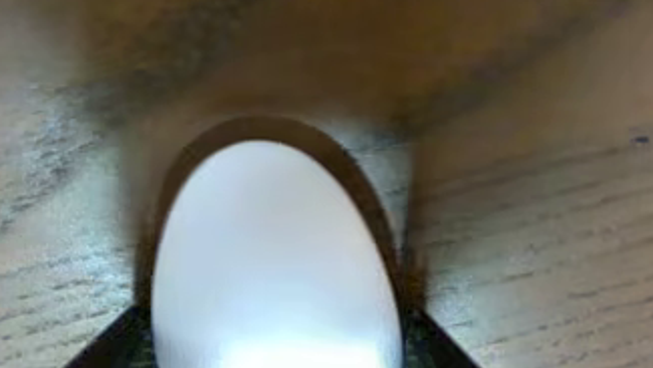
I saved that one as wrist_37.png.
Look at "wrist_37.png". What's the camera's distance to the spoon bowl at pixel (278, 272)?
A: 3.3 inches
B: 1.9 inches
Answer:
A
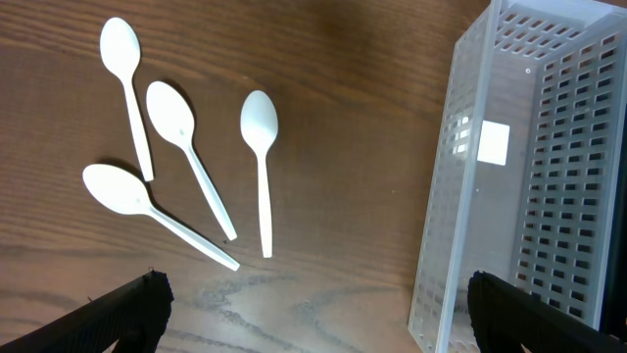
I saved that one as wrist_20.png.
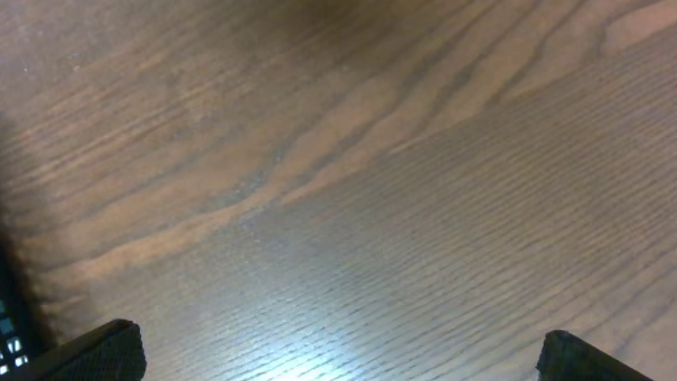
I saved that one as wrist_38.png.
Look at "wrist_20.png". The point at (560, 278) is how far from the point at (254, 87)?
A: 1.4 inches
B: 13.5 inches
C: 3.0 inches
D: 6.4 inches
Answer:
B
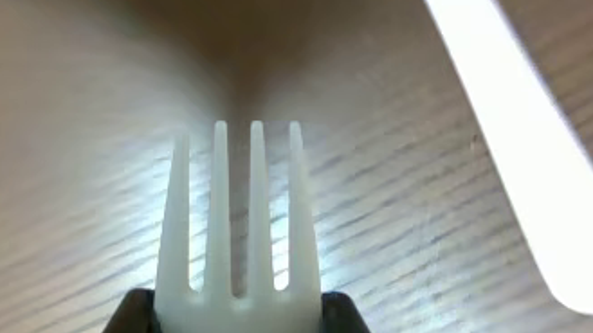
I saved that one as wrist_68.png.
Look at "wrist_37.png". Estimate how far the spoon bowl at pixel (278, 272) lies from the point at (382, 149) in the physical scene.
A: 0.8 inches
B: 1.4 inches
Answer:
A
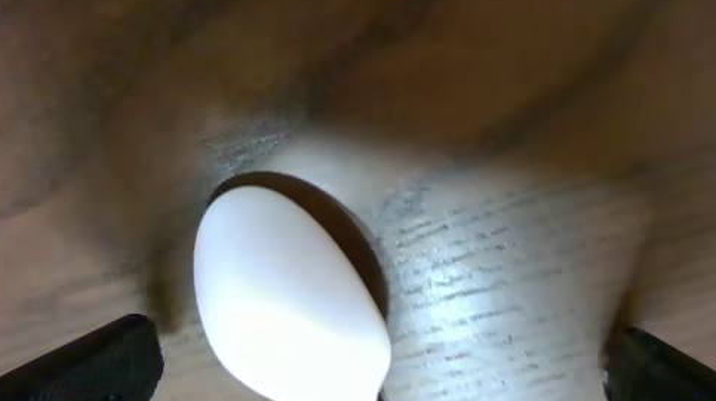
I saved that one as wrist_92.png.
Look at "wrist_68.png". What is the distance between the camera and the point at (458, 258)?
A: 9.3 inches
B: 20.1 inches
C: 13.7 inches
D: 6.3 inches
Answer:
D
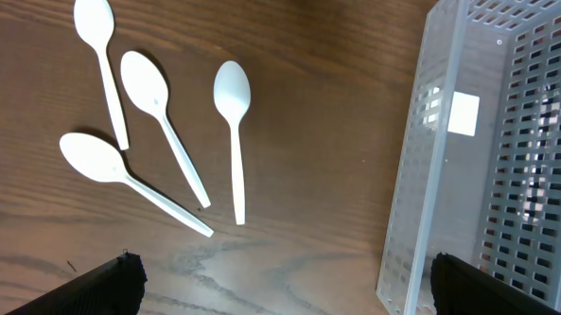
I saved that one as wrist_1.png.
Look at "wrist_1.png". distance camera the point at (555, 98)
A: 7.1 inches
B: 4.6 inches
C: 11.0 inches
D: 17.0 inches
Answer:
C
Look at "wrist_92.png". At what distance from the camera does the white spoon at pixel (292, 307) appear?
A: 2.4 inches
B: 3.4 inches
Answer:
B
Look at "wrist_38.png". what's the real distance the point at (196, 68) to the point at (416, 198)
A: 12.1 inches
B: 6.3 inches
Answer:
B
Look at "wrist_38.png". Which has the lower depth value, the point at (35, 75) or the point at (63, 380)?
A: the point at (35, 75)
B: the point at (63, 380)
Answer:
B
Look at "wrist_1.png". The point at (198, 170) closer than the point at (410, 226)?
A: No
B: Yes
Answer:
A
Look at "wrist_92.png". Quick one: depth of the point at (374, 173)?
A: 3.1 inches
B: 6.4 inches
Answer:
A
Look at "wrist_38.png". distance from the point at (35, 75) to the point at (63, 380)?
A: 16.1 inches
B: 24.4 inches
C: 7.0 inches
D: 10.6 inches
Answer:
D
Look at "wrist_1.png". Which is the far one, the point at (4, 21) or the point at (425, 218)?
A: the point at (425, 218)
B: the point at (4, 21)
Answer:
B
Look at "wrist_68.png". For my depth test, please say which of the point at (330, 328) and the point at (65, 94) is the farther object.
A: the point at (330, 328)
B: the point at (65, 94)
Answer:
B
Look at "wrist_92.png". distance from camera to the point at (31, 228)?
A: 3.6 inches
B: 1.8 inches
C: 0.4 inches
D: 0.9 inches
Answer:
A
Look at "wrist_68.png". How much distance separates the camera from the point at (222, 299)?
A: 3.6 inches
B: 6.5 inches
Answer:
A
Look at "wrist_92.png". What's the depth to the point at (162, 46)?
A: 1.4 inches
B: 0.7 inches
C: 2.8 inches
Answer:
C
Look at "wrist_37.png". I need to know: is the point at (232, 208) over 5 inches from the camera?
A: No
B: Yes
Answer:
A
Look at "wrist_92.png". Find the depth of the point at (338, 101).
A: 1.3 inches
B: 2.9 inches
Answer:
B
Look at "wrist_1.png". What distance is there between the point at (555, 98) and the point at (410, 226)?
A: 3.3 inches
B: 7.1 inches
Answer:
B
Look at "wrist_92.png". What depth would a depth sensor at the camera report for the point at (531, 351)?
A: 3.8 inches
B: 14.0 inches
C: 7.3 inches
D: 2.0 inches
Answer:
A
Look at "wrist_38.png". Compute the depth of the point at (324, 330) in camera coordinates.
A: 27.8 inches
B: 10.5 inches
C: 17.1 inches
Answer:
B
